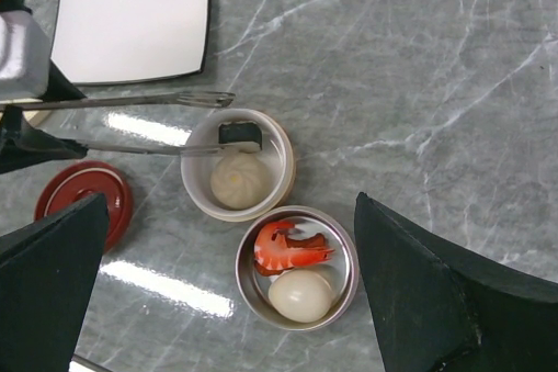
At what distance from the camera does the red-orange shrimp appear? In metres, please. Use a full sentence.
The camera's distance to the red-orange shrimp comes out to 0.410 m.

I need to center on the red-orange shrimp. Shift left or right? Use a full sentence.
Relative to the gripper, the red-orange shrimp is on the right.

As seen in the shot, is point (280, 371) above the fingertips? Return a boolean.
False.

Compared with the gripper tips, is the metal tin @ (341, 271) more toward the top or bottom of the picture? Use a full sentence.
The metal tin @ (341, 271) is closer to the bottom edge than the gripper tips.

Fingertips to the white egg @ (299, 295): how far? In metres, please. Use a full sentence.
The separation between the fingertips and the white egg @ (299, 295) measures 0.282 m.

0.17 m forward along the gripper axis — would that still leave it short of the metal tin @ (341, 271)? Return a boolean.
False

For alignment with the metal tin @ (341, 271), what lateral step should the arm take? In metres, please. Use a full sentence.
Relative to the jaws, the side-to-side position of the metal tin @ (341, 271) is 0.101 m to the right.

